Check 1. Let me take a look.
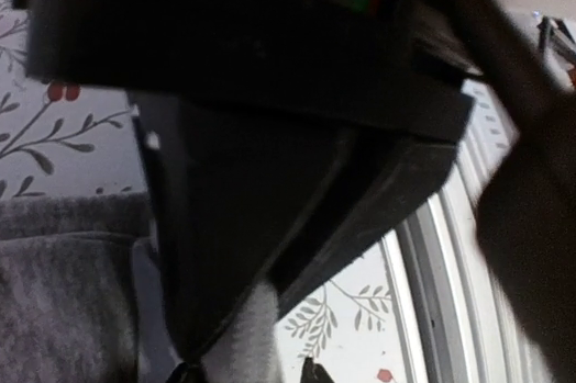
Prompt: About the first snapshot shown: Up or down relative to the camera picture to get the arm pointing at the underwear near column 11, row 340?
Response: Up

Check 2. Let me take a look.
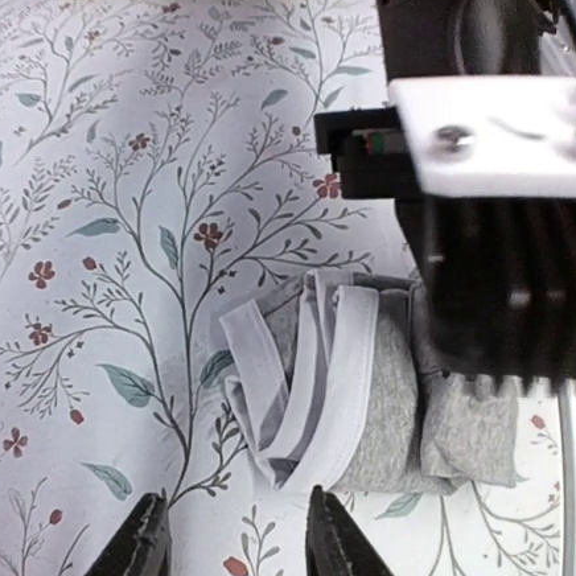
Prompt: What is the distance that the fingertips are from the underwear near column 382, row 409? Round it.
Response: 0.09 meters

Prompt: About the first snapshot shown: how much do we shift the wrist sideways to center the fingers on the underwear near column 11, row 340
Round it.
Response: Left: 0.06 meters

